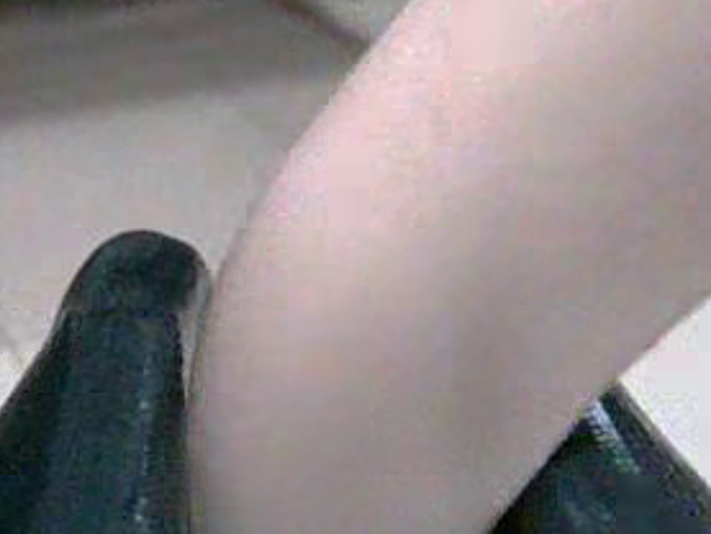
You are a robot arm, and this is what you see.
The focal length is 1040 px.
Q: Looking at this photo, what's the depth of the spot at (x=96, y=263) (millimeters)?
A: The depth is 85 millimeters.
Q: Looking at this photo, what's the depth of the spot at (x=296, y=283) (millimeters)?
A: The depth is 62 millimeters.
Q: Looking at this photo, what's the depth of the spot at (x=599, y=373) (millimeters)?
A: The depth is 64 millimeters.
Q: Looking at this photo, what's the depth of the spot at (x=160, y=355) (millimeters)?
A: The depth is 68 millimeters.
